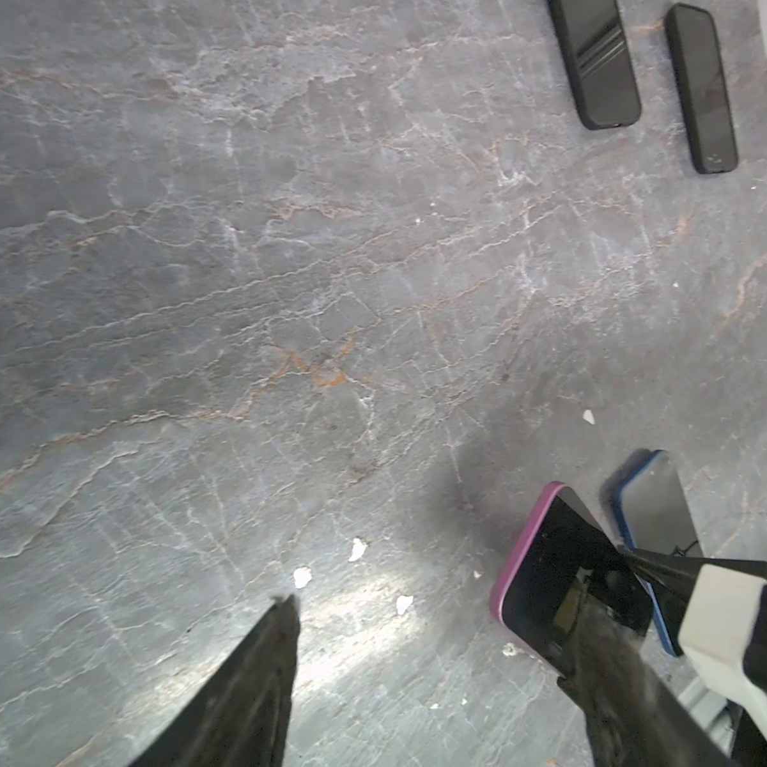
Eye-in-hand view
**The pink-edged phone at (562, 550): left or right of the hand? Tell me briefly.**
It's right for the pink-edged phone at (562, 550).

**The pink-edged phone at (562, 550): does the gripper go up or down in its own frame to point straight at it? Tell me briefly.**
Shift down.

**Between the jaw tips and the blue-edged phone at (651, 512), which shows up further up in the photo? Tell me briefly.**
The blue-edged phone at (651, 512) is further up in the photo.

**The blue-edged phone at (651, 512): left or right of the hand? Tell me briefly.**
It's right for the blue-edged phone at (651, 512).

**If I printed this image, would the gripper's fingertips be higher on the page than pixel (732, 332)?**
No.

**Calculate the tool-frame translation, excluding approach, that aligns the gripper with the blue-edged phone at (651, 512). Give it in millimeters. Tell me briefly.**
Go 170 mm to the right and 151 mm down.

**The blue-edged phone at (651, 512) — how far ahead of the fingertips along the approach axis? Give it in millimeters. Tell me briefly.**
Still 192 mm.

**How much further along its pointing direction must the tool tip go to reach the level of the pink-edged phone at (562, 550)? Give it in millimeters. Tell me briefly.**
About 97 mm, forward only.

